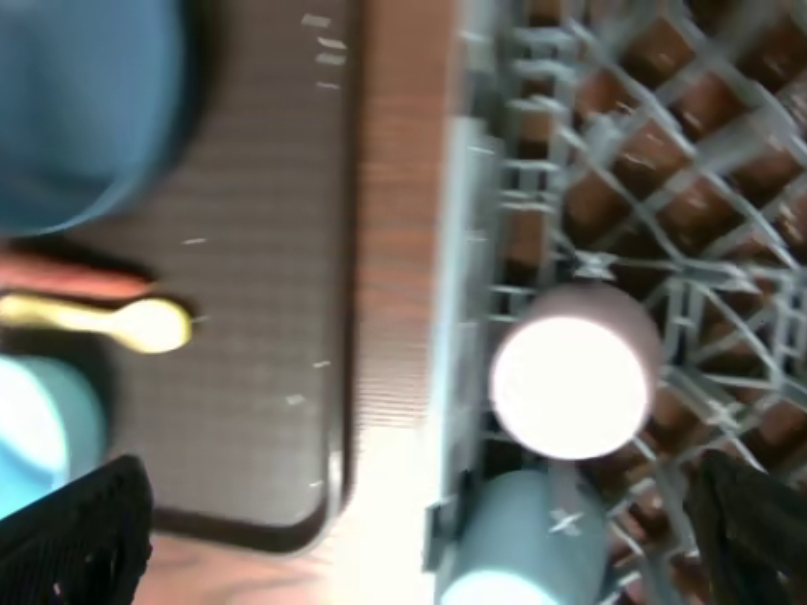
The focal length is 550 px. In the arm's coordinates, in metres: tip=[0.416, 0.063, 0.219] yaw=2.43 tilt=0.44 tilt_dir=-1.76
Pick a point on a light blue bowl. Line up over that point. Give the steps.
Light blue bowl: at (7, 419)
Spot straight below the gripper: (500, 344)
Offset right in the picture: about -0.359 m
Offset up in the picture: about -0.069 m
Picture right, in the arm's axes = (cos(yaw), sin(yaw)) = (cos(2.43), sin(2.43)) = (-0.757, 0.653)
Picture up, in the arm's axes = (-sin(yaw), cos(yaw)) = (-0.653, -0.757)
Move = offset right * picture right + offset up * picture up = -0.359 * (-0.757, 0.653) + (-0.069) * (-0.653, -0.757) = (0.317, -0.182) m
Goal = tip + move = (0.416, 0.063) + (0.317, -0.182) = (0.733, -0.119) m
Length of the move = sqrt(0.317^2 + (-0.182)^2) = 0.366 m
Lined up already (within 0.02 m)? 0.366 >= 0.02, so no
